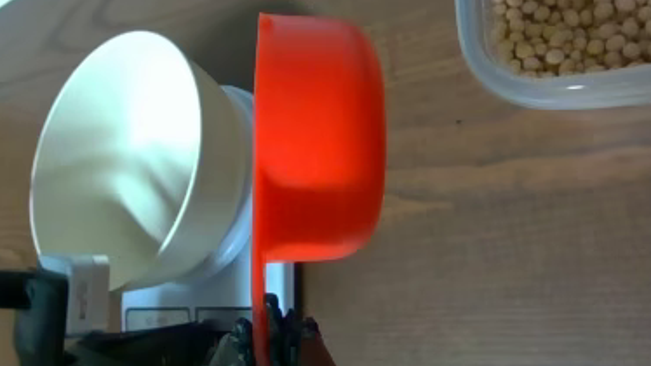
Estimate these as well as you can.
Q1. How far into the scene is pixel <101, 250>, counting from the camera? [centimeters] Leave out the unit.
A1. 37.8

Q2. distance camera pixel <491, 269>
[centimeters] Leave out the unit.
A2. 30.4

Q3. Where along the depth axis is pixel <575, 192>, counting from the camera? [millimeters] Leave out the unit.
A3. 291

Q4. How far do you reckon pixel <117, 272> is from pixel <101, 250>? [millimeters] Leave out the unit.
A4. 26

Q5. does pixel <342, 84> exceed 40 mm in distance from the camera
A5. yep

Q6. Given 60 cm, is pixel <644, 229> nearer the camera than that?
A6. yep

